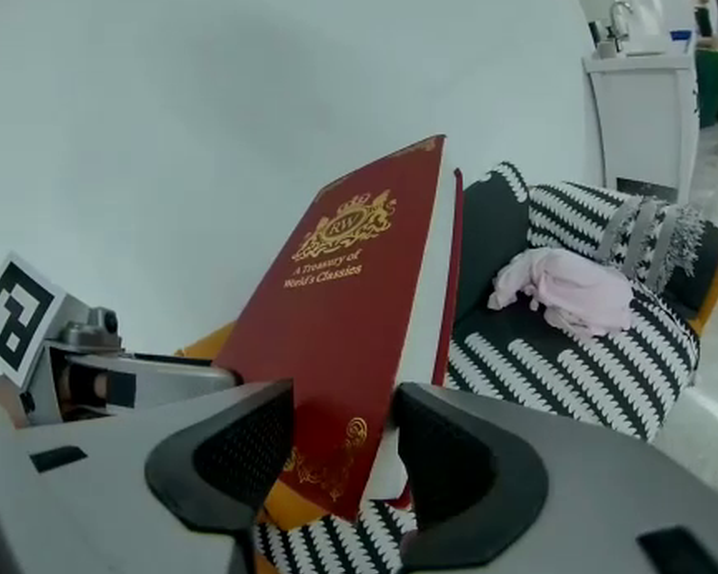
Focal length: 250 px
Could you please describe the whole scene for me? A gripper with dark, padded fingers is holding a red hardcover book with gold decoration, titled "A Treasury of World's Classics". Behind it is seating covered in a black and white pattern, with a crumpled pale pink cloth lying on it. There is a plain pale wall in the background, and a white counter with a tap at the upper right.
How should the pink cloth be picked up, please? Pinch a raised fold and lift gently.
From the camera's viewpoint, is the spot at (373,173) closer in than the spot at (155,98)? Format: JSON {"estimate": true}
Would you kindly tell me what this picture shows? It shows a gripper grasping a red hardcover book in front of black and white patterned seating and a pale wall.
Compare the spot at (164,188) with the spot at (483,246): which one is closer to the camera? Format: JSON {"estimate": "spot at (164,188)"}
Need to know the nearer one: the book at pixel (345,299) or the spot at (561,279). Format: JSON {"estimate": "book at pixel (345,299)"}
